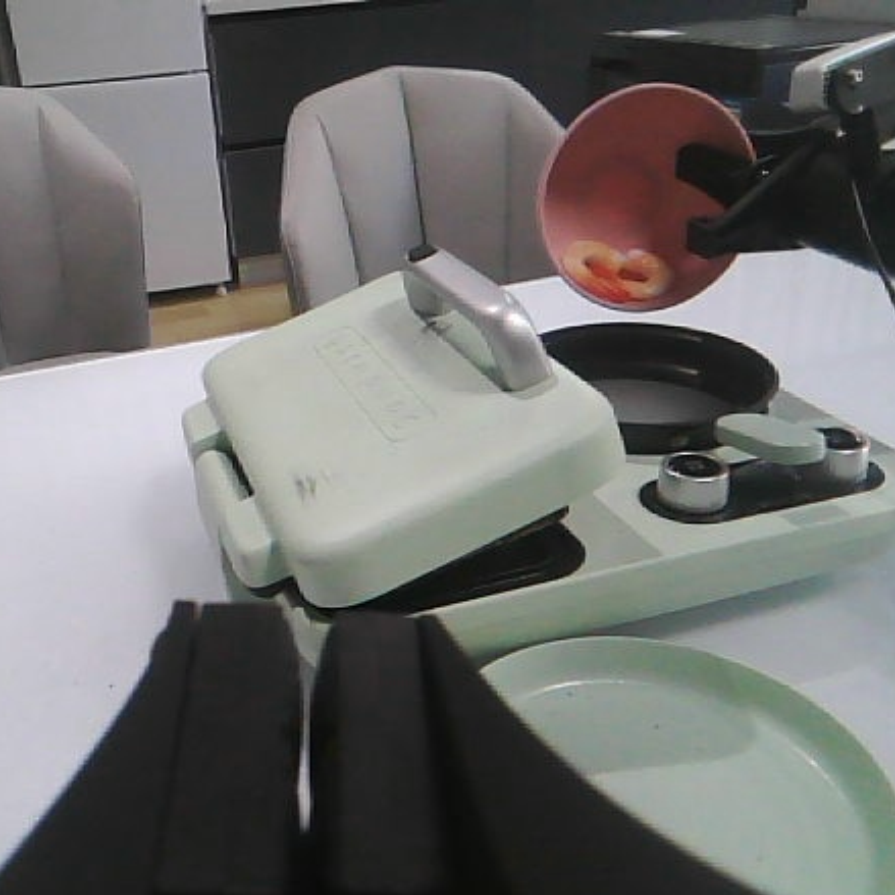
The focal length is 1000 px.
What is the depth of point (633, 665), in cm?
47.6
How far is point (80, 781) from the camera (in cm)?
7.8
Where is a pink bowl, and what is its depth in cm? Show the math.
Position in the image: (616, 208)
Endpoints: (617, 308), (665, 83)
Size in pixels = sqrt((665 - 617)^2 + (308 - 83)^2) = 230 px
True size: about 12.8 cm
Depth = focal length * true size / size in pixels = 1000 * 12.8 / 230 = 55.7 cm
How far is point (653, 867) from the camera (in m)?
0.066
